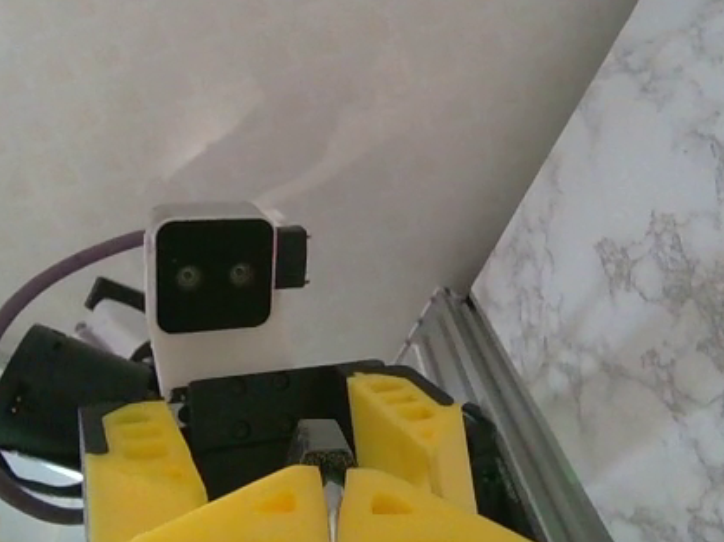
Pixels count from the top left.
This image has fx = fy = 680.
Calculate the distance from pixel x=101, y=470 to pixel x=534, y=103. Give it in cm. 62.6cm
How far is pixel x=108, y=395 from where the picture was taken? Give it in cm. 28.9cm
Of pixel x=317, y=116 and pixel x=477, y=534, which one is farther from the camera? Pixel x=317, y=116
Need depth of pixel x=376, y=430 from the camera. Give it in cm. 20.7cm
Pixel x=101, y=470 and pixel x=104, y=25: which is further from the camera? Pixel x=104, y=25
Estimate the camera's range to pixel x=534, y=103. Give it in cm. 69.3cm
